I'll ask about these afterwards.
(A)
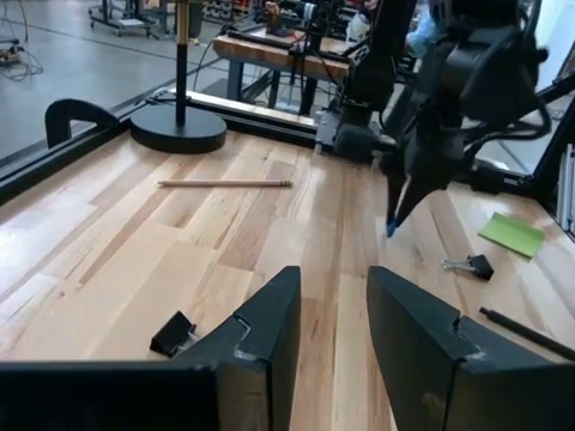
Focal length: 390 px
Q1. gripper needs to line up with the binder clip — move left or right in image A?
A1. Left.

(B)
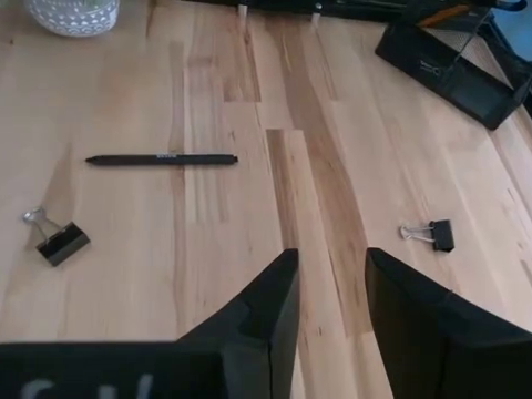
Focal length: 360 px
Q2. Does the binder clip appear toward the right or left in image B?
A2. Left.

